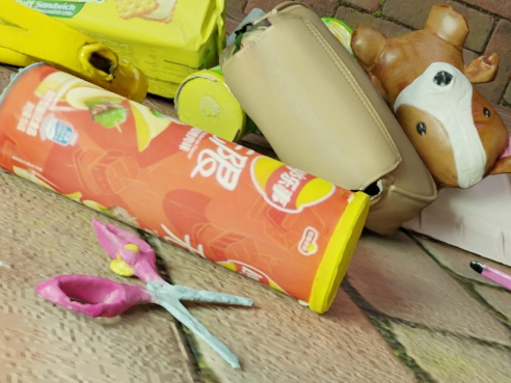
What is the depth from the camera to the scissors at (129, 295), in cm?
45.9
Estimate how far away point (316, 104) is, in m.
0.71
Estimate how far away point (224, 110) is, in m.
0.86
